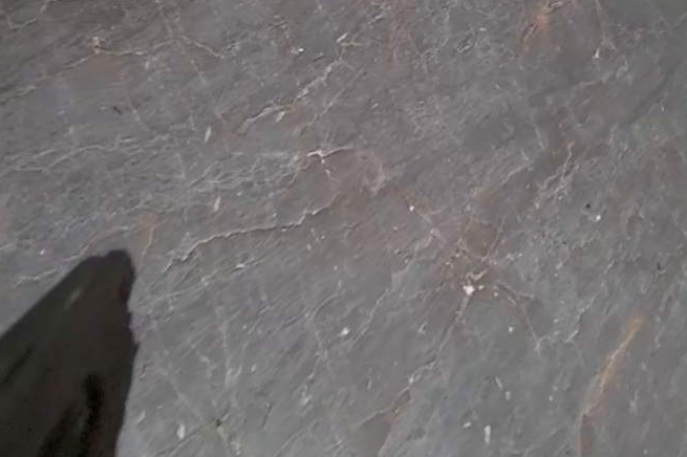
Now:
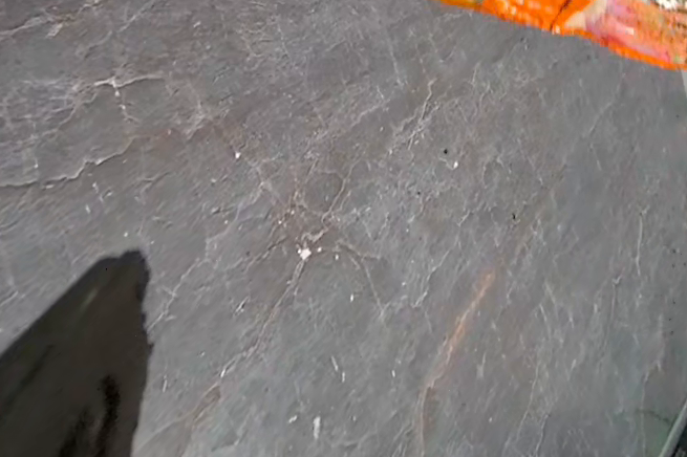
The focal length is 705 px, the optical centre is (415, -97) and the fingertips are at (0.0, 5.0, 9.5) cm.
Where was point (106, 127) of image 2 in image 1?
[317, 186]
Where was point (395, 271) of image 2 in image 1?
[548, 310]
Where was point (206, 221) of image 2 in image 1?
[391, 259]
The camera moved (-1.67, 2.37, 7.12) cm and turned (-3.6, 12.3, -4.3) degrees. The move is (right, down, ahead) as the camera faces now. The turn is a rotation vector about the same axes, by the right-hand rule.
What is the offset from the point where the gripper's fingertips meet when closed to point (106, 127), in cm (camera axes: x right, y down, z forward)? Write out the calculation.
Match in image 1: (317, 186)
Lens distortion: small, but non-square pixels can throw off triangulation
Depth ≈ 22.0 cm
Right of the camera ≈ -9.7 cm
Down from the camera ≈ 6.6 cm
From the fingertips = (right, down, depth) − fingertips = (-9.7, 6.6, 22.0) − (0.0, 5.0, 9.5) = (-9.7, 1.6, 12.5) cm
Is that point where the fingertips would close? no
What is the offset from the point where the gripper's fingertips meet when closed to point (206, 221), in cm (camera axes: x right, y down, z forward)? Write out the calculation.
Match in image 1: (391, 259)
Lens distortion: small, but non-square pixels can throw off triangulation
Depth ≈ 24.1 cm
Right of the camera ≈ -7.2 cm
Down from the camera ≈ 10.2 cm
From the fingertips = (right, down, depth) − fingertips = (-7.2, 10.2, 24.1) − (0.0, 5.0, 9.5) = (-7.2, 5.2, 14.6) cm
Is that point where the fingertips would close? no
